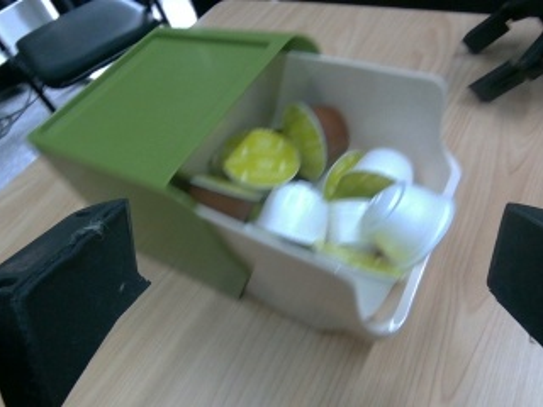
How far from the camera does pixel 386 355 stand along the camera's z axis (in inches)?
8.98

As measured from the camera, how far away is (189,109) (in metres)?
0.218

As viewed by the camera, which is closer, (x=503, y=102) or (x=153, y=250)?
(x=153, y=250)

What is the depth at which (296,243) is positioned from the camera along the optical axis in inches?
8.58

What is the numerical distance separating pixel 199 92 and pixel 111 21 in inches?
42.25

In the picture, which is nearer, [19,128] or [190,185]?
[190,185]

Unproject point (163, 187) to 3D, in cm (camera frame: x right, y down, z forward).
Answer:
(-5.2, -0.8, 17.8)

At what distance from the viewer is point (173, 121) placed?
0.215 meters

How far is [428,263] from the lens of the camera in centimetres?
25.8

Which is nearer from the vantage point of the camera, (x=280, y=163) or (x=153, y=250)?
(x=280, y=163)

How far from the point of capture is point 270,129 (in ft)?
0.954

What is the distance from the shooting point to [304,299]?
0.675 ft

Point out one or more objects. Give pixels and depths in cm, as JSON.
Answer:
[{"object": "capsules", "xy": [326, 199], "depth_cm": 25.0}]

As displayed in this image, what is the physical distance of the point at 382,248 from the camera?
21.4cm

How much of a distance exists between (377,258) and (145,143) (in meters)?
0.150

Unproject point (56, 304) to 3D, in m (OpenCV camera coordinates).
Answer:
(-0.036, 0.017, 0.063)

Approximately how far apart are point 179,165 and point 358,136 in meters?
0.134
